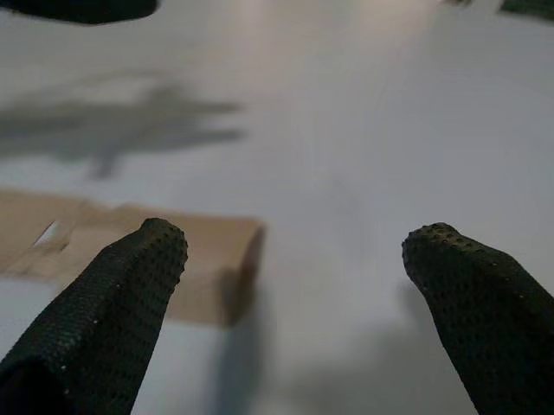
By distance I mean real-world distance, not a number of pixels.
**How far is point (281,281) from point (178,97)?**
18.7 centimetres.

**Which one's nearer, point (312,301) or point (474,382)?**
Point (474,382).

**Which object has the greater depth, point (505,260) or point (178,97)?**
Point (178,97).

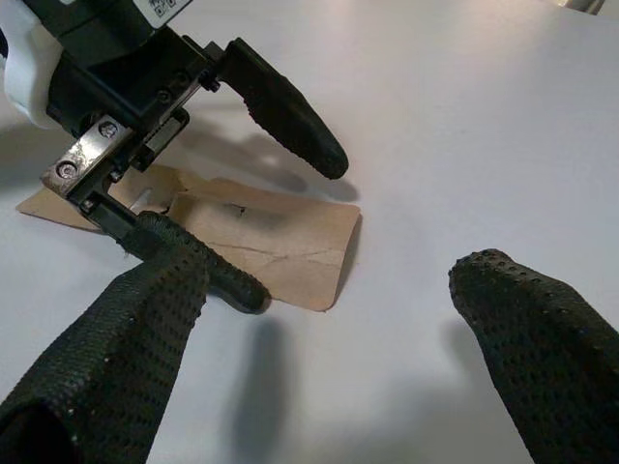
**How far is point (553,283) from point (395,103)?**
20.7 centimetres.

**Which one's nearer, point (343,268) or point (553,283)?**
Point (553,283).

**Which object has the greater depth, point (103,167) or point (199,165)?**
Point (199,165).

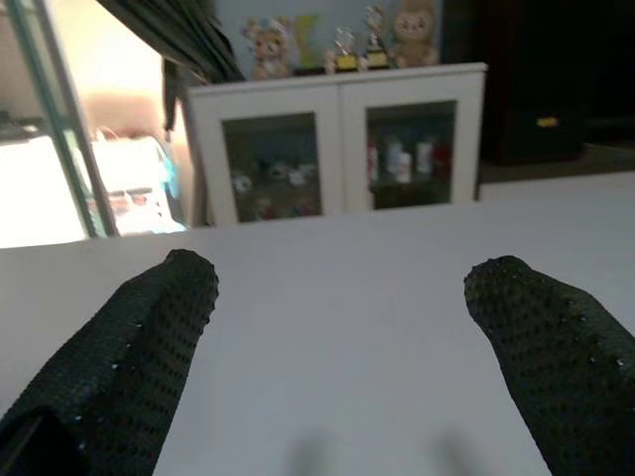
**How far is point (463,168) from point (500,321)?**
95.9 centimetres.

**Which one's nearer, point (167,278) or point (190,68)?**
Point (167,278).

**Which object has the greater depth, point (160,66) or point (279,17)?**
Point (160,66).

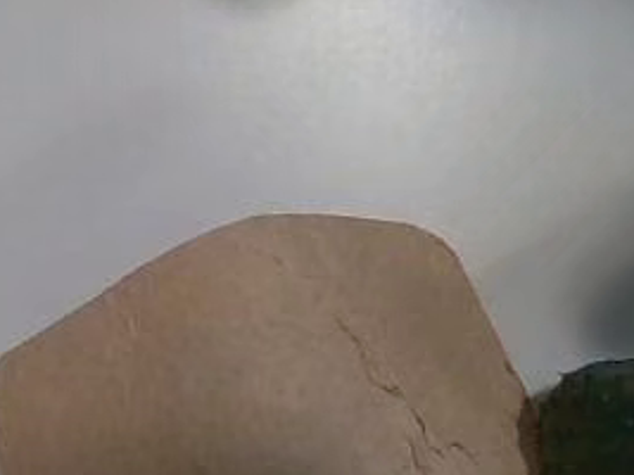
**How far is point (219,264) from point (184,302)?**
0.5 centimetres.

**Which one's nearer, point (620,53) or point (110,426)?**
Point (110,426).

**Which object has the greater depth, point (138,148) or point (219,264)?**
Point (138,148).

